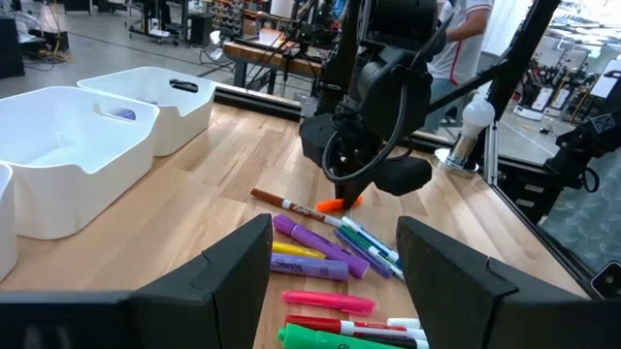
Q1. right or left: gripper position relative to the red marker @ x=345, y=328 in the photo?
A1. Left

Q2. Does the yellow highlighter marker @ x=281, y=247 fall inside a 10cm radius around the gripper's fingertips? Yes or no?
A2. No

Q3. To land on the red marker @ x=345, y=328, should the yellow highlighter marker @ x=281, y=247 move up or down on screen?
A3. Down

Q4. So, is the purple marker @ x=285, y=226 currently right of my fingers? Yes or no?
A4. No

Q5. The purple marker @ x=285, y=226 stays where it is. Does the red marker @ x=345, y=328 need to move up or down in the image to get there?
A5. Up

